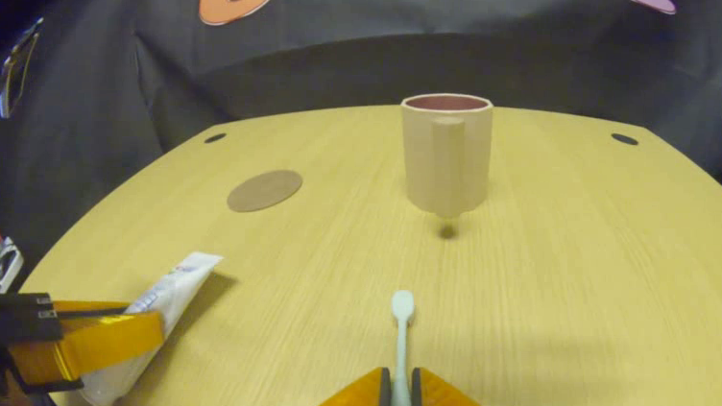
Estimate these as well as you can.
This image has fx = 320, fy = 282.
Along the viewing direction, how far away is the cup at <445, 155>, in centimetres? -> 20.4 centimetres
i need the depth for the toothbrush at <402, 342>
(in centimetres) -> 15.1 centimetres
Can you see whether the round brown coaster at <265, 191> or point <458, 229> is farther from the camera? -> the round brown coaster at <265, 191>
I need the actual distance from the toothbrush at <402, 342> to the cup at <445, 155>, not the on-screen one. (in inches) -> 5.5 inches
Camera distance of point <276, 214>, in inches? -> 12.1 inches
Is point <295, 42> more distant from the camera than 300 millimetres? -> yep
